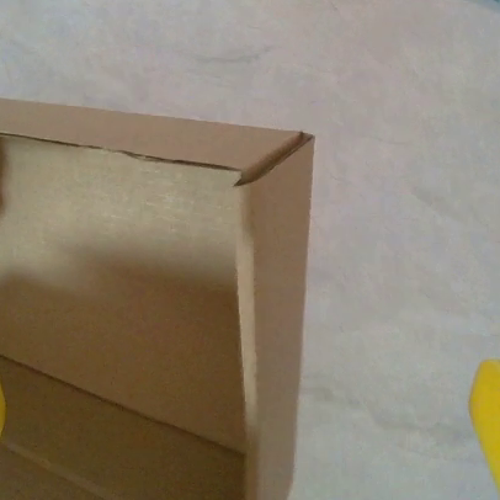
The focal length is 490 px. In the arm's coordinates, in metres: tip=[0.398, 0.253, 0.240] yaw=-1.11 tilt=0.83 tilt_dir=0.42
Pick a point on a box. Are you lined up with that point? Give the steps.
Box: pixel (117, 265)
Where the gripper would land if lowered straight down: (223, 391)
Error right in the picture ≈ -0.043 m
Error up in the picture ≈ 0.047 m
Picture right, in the arm's axes = (cos(yaw), sin(yaw)) = (cos(-1.11), sin(-1.11)) = (0.445, -0.896)
Picture up, in the arm's axes = (-sin(yaw), cos(yaw)) = (0.896, 0.445)
Move = error right × picture right + error up × picture up = -0.043 × (0.445, -0.896) + 0.047 × (0.896, 0.445) = (0.023, 0.059) m
Goal = tip + move = (0.398, 0.253) + (0.023, 0.059) = (0.421, 0.312) m
Length of the move = √(0.023² + 0.059²) = 0.063 m
Lined up (within 0.02 m)? 0.063 ≥ 0.02, so no
